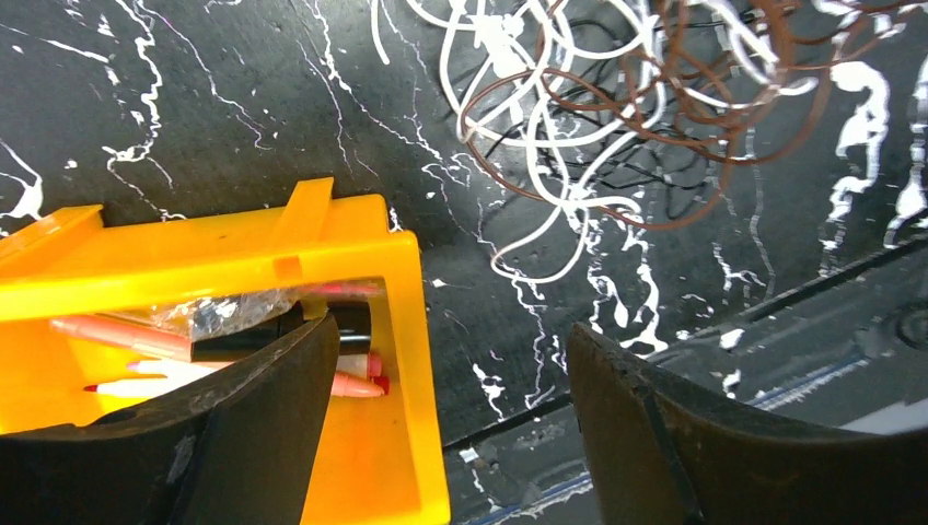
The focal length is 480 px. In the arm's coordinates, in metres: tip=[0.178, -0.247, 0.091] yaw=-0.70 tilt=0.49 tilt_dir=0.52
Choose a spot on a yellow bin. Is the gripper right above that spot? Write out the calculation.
Yellow bin: at (236, 263)
Going straight down, the gripper lands at: (422, 243)
Offset right in the image ≈ -0.057 m
Offset up in the image ≈ 0.026 m, ignoring height (the point only appears below the landing spot because of the viewpoint)
Image right, in the arm's axes = (cos(yaw), sin(yaw)) = (cos(-0.70), sin(-0.70)) = (0.765, -0.644)
Image up, in the arm's axes = (-sin(yaw), cos(yaw)) = (0.644, 0.765)
Move = offset right × image right + offset up × image up = -0.057 × (0.765, -0.644) + 0.026 × (0.644, 0.765) = (-0.027, 0.057) m
New position = tip + move = (0.178, -0.247) + (-0.027, 0.057) = (0.151, -0.190) m
Length of the move = √((-0.027)² + 0.057²) = 0.063 m
Lined up (within 0.02 m)? 0.063 ≥ 0.02, so no
